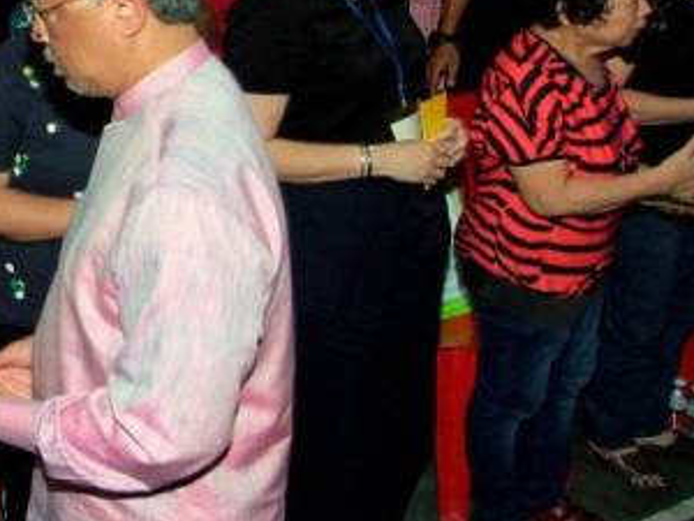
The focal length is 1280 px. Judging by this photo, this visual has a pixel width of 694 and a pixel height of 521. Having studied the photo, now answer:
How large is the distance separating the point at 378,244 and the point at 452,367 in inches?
31.5

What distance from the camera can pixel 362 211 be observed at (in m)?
2.62

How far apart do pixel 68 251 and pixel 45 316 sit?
0.13 m

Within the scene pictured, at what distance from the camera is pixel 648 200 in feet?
10.1

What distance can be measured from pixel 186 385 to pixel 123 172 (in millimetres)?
277

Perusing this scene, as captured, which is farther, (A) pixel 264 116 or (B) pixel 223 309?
(A) pixel 264 116

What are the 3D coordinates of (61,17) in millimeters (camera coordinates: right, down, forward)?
(-358, -304, 1590)

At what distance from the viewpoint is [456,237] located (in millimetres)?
3107

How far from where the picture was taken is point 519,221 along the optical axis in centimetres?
288

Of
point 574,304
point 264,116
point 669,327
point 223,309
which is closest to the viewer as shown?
point 223,309

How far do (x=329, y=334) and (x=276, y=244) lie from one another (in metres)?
1.07

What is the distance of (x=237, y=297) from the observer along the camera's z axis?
153cm

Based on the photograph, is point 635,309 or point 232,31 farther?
point 635,309

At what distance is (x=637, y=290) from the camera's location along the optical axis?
3.46 metres

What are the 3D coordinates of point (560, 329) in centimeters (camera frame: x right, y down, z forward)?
(49, 16, 298)

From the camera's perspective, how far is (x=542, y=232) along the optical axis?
287 centimetres

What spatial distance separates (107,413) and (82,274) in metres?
0.18

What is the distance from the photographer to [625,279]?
347 cm

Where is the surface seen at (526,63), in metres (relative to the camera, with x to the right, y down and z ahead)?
(0.39, -0.43, 2.76)

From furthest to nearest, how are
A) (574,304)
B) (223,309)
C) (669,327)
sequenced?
(669,327) > (574,304) > (223,309)

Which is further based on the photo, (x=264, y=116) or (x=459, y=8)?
(x=459, y=8)

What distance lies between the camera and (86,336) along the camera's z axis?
5.36ft

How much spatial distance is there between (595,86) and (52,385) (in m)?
1.55
